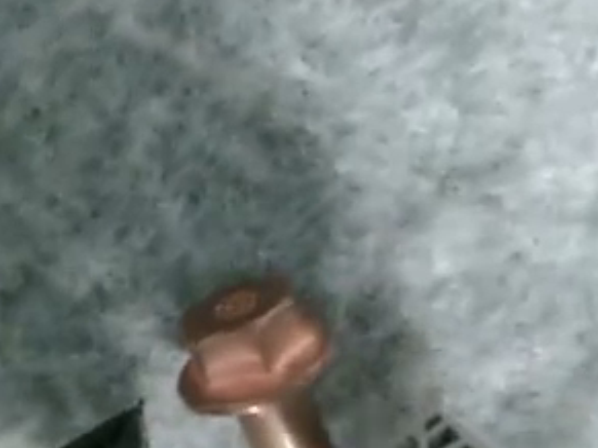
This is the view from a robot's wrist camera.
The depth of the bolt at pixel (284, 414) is 11.2cm.
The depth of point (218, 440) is 12.2cm.
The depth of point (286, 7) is 11.7cm.
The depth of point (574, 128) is 12.9cm.
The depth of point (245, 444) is 12.3cm.
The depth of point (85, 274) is 11.5cm.
